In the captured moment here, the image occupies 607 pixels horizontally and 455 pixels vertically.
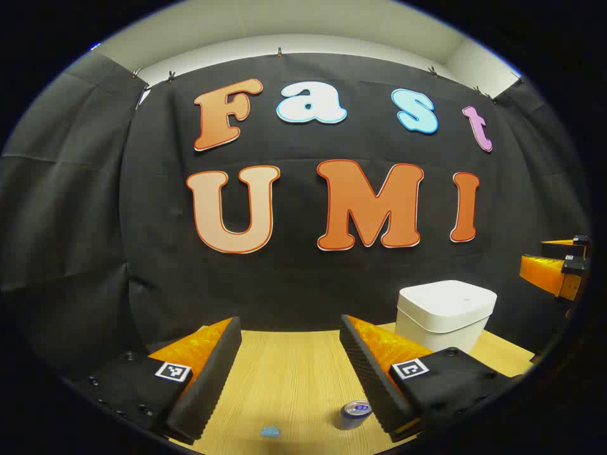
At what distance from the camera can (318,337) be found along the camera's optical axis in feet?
2.007

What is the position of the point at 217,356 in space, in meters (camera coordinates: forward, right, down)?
(0.085, -0.047, 0.083)

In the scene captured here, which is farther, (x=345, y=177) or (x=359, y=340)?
(x=345, y=177)

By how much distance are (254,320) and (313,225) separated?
437 millimetres

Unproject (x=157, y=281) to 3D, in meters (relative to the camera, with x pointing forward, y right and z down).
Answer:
(0.589, -0.543, 0.229)

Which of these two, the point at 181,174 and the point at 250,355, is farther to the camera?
the point at 181,174

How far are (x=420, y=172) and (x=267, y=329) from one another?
829mm

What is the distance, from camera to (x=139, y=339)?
47.2 centimetres

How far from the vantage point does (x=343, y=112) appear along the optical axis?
653mm

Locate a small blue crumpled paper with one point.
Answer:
(270, 431)

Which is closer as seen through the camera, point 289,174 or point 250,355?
point 250,355

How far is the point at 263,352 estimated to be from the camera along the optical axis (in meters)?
0.509

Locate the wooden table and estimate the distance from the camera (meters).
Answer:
[289,373], 0.400 meters

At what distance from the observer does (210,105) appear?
2.177 feet

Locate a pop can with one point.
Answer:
(355, 414)

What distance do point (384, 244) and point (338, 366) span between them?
0.458 metres

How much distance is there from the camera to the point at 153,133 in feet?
2.073

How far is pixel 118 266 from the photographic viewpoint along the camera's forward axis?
1.694 feet

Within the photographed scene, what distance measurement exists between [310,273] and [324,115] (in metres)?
0.659

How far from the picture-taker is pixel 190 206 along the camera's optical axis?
660 millimetres

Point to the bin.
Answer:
(443, 312)
